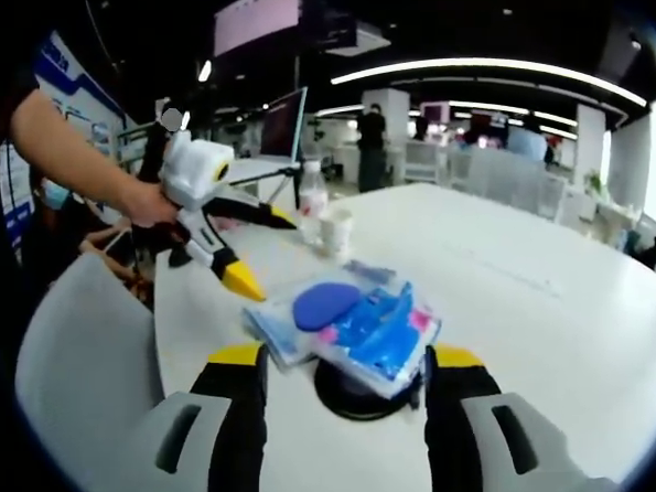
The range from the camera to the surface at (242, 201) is 290 millimetres.
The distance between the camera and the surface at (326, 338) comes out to 231 millimetres.
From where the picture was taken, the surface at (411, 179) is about 2667 millimetres away.
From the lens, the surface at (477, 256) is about 428 millimetres away.
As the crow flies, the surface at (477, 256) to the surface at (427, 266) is 136 millimetres.
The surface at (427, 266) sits 413 millimetres from the camera.
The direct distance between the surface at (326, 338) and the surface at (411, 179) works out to 2799 millimetres.
